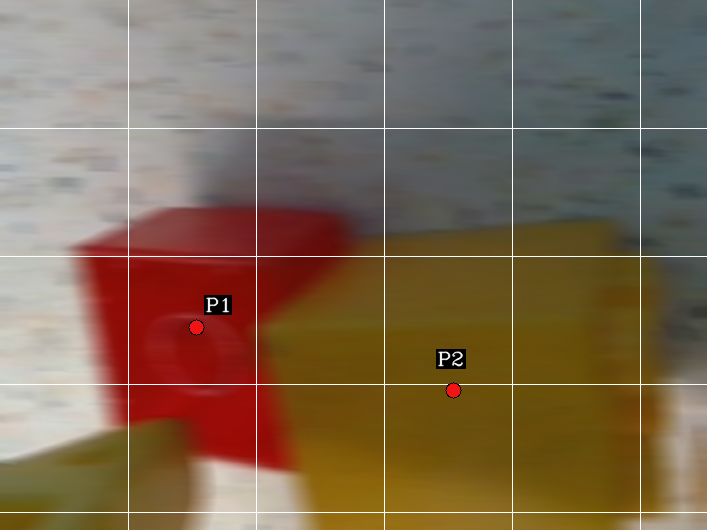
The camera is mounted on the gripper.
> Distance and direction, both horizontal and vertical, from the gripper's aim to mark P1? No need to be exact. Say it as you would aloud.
Left by three centimetres, up by one centimetre
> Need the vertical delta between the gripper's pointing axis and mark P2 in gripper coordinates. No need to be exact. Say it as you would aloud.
Up by two centimetres
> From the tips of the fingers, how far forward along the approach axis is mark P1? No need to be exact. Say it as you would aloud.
One centimetre
